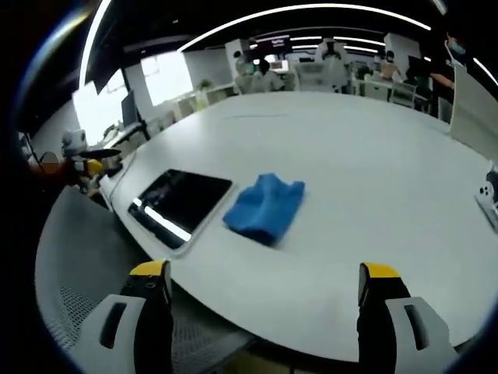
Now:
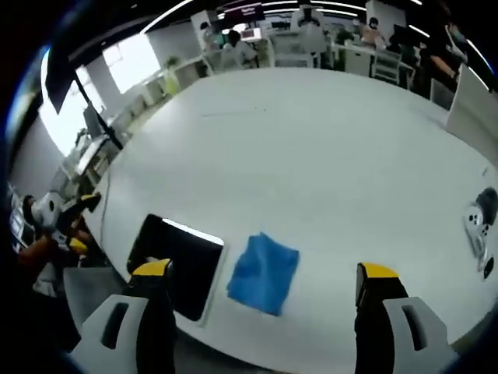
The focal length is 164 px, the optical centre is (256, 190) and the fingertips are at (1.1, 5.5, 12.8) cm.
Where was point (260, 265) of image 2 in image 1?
[263, 194]
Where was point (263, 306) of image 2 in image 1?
[260, 233]
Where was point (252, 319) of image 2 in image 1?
[245, 249]
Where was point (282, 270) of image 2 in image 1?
[286, 198]
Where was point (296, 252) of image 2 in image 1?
[302, 183]
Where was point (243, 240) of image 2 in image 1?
[251, 181]
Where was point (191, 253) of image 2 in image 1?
[197, 190]
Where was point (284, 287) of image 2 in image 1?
[287, 216]
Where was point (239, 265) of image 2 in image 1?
[242, 195]
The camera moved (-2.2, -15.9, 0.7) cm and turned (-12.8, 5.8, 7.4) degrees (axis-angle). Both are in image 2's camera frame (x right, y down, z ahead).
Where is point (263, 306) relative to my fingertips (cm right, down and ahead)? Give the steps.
In image 1: (260, 233)
Lens distortion: too large to triangulate
Depth by eye ≈ 18.1 cm
Right of the camera ≈ 0.9 cm
Down from the camera ≈ 15.7 cm
From the fingertips = (right, down, depth) − fingertips = (0.9, 15.7, 18.1) − (1.1, 5.5, 12.8) = (-0.2, 10.2, 5.3) cm
Would the fingertips close on that exact spot? no
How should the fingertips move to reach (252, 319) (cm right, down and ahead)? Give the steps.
In image 1: (245, 249)
Lens distortion: too large to triangulate
Depth by eye ≈ 18.9 cm
Right of the camera ≈ -0.6 cm
Down from the camera ≈ 19.4 cm
From the fingertips = (right, down, depth) − fingertips = (-0.6, 19.4, 18.9) − (1.1, 5.5, 12.8) = (-1.7, 13.9, 6.1) cm
Would the fingertips close on that exact spot? no
